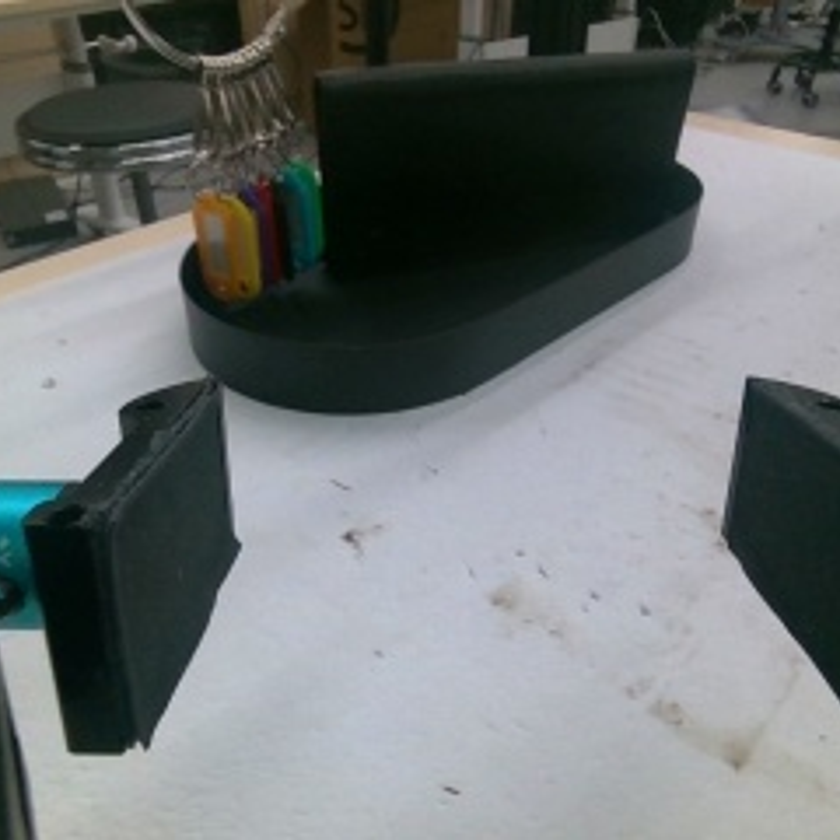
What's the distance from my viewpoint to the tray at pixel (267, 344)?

approx. 276 millimetres

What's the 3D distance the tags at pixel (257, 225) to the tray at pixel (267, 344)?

approx. 71 millimetres

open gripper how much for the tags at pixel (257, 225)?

approx. 54 millimetres

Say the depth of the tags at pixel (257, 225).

approx. 319 millimetres

